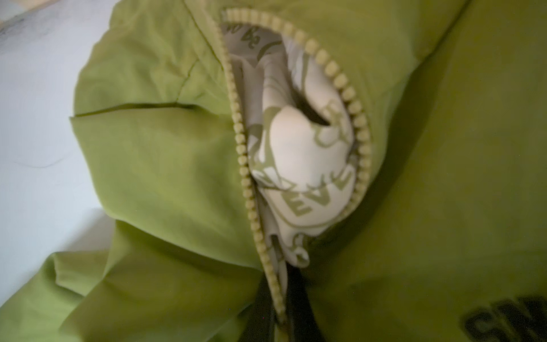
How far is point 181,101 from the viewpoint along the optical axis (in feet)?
0.290

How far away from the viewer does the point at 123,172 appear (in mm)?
90

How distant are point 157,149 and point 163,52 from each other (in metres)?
0.041

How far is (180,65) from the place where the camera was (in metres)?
0.086

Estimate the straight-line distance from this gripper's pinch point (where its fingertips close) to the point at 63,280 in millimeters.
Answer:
170

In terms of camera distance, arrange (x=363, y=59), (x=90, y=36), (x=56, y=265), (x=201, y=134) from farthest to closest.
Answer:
(x=90, y=36) > (x=56, y=265) > (x=201, y=134) > (x=363, y=59)

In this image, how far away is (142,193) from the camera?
0.092 metres

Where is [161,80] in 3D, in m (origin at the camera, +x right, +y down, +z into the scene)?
(-0.054, -0.037, 0.088)

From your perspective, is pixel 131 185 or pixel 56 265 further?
pixel 56 265

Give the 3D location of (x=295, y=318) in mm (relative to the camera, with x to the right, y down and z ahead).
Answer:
(5, 46, 62)

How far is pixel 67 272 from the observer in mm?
142

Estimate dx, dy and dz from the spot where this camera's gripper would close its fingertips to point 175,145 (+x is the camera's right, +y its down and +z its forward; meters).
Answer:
(-0.044, -0.059, -0.013)

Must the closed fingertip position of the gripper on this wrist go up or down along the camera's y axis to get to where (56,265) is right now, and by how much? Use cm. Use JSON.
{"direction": "down", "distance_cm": 1.9}

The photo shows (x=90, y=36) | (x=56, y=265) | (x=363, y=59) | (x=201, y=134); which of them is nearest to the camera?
(x=363, y=59)

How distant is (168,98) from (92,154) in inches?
1.86

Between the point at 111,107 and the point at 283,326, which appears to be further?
the point at 111,107

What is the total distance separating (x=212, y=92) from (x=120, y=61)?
0.159 feet

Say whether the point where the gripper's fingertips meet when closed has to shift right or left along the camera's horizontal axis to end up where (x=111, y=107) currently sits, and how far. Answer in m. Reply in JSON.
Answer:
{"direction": "left", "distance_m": 0.083}

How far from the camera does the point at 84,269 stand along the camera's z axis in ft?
0.460

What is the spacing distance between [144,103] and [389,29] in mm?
106

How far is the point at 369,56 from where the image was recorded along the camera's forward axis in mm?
60

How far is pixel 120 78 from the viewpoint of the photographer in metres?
0.091

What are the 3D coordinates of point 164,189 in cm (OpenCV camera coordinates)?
(-5.4, 1.0, 8.8)

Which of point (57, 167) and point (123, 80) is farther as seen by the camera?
point (57, 167)

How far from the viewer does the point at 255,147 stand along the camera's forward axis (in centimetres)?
7.2

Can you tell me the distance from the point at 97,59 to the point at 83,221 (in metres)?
0.124

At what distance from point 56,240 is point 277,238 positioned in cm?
19.5
